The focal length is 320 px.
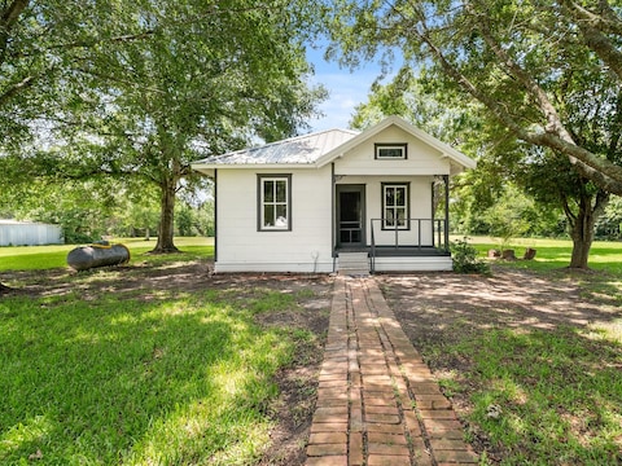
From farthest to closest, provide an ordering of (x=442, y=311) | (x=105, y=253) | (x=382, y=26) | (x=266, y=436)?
(x=105, y=253), (x=382, y=26), (x=442, y=311), (x=266, y=436)

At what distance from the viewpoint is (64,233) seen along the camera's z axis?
3646cm

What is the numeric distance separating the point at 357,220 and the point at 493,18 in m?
6.95

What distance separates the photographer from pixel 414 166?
9.68m

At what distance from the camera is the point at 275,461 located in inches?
83.1

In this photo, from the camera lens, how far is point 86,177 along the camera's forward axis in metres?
16.5

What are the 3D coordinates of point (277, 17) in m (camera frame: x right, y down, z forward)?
(-0.69, -4.89, 7.47)

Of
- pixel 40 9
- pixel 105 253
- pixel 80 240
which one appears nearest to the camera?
pixel 40 9

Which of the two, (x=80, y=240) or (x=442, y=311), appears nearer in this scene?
(x=442, y=311)

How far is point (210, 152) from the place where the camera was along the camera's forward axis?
16.6m

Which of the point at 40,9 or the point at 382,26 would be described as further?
the point at 382,26

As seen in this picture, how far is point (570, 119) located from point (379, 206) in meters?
6.84

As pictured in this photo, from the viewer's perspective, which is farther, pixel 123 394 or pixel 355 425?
pixel 123 394

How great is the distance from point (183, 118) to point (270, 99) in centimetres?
756

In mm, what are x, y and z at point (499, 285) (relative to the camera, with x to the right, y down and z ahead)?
(4897, 1363, 7795)

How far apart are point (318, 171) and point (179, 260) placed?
27.7 feet

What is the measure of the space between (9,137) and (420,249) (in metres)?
14.3

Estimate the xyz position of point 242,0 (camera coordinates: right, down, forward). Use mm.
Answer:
(-1439, -5121, 7353)

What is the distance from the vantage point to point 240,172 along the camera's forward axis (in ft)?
33.8

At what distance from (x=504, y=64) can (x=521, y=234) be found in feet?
39.5

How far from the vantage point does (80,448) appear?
7.94 ft

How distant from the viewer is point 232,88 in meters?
11.6

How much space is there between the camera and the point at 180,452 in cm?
226
